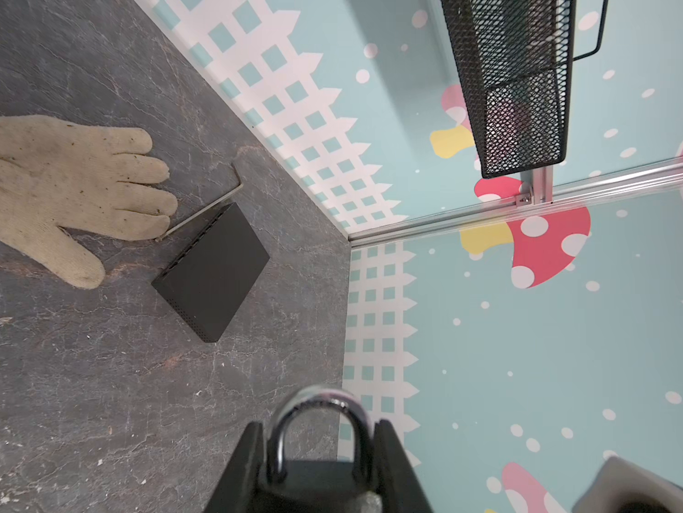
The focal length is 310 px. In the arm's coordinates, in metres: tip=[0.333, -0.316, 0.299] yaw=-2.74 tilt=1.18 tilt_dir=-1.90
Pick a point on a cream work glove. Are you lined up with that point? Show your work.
Cream work glove: at (34, 175)
Going straight down, the gripper lands at: (310, 444)
Error right in the image ~ -0.016 m
Error up in the image ~ 0.171 m
Image right, in the arm's axes = (cos(yaw), sin(yaw)) = (cos(-2.74), sin(-2.74)) = (-0.920, -0.391)
Image up, in the arm's axes = (-sin(yaw), cos(yaw)) = (0.391, -0.920)
Move = error right * image right + error up * image up = -0.016 * (-0.920, -0.391) + 0.171 * (0.391, -0.920) = (0.082, -0.151) m
New position = tip + move = (0.333, -0.316) + (0.082, -0.151) = (0.415, -0.467) m
Length of the move = sqrt(0.082**2 + (-0.151)**2) = 0.172 m
Lined up (within 0.02 m)? 0.172 >= 0.02, so no
